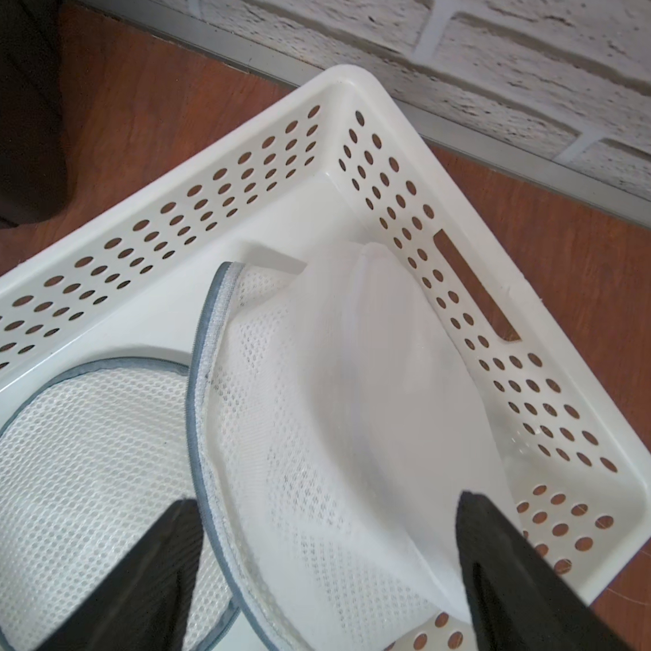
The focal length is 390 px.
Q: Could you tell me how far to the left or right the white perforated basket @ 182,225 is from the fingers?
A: Left by 8.2 centimeters
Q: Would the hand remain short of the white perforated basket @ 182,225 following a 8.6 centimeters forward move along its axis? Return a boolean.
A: True
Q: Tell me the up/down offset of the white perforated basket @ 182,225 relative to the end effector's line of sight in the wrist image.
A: Up by 2.8 centimeters
